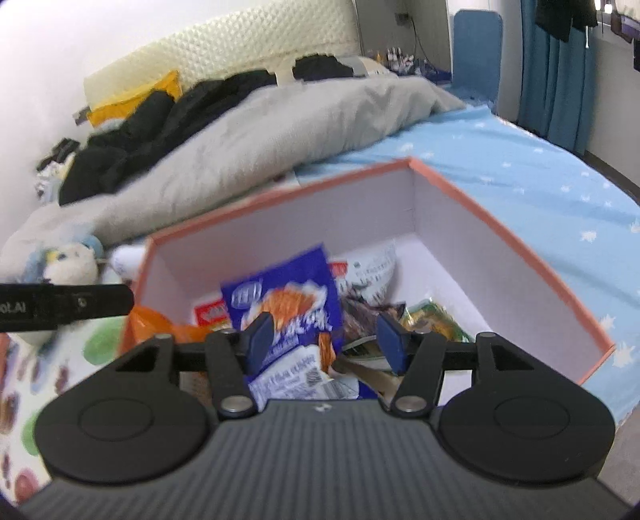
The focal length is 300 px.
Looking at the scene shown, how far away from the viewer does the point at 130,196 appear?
20.33 inches

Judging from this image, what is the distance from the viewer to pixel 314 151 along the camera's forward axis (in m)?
0.568

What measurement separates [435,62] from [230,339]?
205.4cm

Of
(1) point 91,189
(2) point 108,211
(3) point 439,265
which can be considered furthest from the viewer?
(1) point 91,189

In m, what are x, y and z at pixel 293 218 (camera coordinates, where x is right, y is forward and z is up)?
(-0.037, 0.349, 0.035)

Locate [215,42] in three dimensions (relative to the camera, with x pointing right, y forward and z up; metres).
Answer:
(-0.652, 1.376, 1.231)

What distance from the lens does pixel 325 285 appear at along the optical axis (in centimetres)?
27.3

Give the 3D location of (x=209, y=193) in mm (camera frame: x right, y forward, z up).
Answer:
(-217, 522, 103)

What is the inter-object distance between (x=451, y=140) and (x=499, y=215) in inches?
11.59

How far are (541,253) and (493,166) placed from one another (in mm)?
254

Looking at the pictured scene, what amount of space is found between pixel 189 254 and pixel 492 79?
5.356 ft

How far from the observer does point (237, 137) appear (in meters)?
0.610

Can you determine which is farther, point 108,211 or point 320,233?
point 108,211

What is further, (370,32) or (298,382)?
(370,32)

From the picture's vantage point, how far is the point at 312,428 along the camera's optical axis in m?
0.049

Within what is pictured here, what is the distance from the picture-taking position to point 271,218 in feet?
1.122

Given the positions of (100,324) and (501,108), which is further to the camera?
(501,108)

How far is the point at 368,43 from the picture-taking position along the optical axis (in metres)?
1.626

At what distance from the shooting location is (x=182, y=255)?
334 mm

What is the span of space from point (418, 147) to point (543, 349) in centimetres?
51.0

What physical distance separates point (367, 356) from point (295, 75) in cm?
142.7

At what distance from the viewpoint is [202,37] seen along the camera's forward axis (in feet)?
4.373

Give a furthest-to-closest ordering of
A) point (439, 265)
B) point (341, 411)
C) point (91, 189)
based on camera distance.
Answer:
point (91, 189)
point (439, 265)
point (341, 411)
